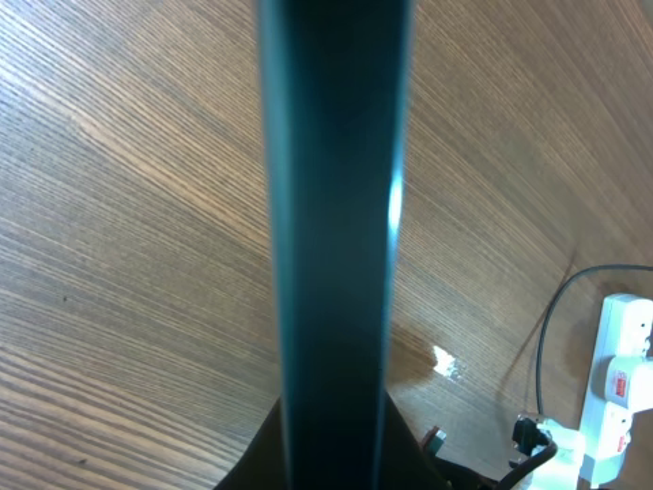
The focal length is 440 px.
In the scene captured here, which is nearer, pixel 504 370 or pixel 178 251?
pixel 178 251

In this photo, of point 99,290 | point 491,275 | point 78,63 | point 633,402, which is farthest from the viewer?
point 633,402

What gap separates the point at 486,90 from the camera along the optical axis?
13.96 inches

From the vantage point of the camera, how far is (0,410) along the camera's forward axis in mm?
256

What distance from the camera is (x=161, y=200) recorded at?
0.894 ft

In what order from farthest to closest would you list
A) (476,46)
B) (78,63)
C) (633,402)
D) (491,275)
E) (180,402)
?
1. (633,402)
2. (491,275)
3. (476,46)
4. (180,402)
5. (78,63)

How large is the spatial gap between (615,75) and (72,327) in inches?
19.61

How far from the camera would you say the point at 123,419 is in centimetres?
28.3

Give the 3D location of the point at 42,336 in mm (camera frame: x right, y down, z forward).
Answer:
(-165, 53, 258)

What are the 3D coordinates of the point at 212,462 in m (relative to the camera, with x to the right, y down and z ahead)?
(-0.080, 0.153, 0.311)

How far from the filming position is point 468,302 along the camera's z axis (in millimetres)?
381

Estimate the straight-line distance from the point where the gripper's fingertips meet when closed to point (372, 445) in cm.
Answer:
3.9

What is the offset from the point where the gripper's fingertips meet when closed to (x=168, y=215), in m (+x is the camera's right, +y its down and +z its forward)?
(-0.099, -0.052, 0.180)

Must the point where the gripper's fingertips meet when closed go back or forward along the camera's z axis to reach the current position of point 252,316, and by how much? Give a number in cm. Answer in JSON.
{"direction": "forward", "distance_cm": 21.1}

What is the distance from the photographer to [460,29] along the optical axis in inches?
13.26

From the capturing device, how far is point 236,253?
29.6 centimetres

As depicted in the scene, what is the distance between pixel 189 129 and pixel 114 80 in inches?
1.87

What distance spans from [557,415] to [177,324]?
399 millimetres

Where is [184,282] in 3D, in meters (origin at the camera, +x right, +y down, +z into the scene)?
(-0.091, 0.024, 0.285)

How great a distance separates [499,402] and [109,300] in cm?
35.2

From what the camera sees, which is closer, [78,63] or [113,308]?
[78,63]

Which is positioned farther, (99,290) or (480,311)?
(480,311)

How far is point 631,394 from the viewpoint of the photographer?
1.348ft

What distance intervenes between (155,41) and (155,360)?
0.195 meters

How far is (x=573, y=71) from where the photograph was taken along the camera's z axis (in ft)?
1.273

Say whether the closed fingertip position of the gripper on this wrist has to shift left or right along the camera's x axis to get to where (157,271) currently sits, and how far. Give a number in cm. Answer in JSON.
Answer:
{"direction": "left", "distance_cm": 10.7}
